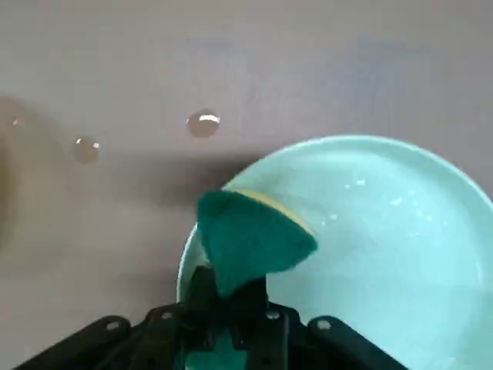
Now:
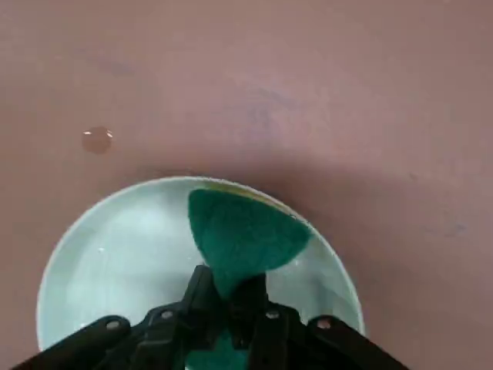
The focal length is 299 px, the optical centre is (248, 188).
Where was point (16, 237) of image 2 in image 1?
[130, 239]
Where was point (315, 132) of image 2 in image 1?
[429, 77]
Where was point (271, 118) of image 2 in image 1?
[382, 70]
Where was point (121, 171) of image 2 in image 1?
[232, 151]
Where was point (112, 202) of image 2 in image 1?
[240, 180]
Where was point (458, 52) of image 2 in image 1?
out of view
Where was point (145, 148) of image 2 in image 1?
[255, 123]
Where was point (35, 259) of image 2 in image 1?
[152, 258]
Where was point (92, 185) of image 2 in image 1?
[204, 171]
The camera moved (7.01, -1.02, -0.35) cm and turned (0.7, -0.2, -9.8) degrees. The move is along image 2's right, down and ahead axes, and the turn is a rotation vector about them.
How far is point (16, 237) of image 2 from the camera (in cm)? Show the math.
Match in image 1: (130, 239)
Lens distortion: small
Without the rotation = (130, 239) rotated by (-0.7, 0.2, 9.8) degrees = (124, 222)
Parallax in x = 124 - 16 = 108 px
Pixels from centre = 124 - 248 = -124 px
Depth = (focal length × move right - pixels from centre × move ahead) / parallax = (299 × 7.01 - (-124) × (-0.35)) / 108 = (2095.99 - 43.4) / 108 = 2052.59 / 108 = 19.0 cm
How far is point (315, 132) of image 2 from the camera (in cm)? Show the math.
Match in image 1: (429, 77)
Lens distortion: small
Without the rotation = (429, 77) rotated by (-0.7, 0.2, 9.8) degrees = (446, 113)
Parallax in x = 446 - 315 = 131 px
Pixels from centre = 446 - 248 = 198 px
Depth = (focal length × move right - pixels from centre × move ahead) / parallax = (299 × 7.01 - 198 × (-0.35)) / 131 = (2095.99 - (-69.3)) / 131 = 2165.29 / 131 = 16.5 cm
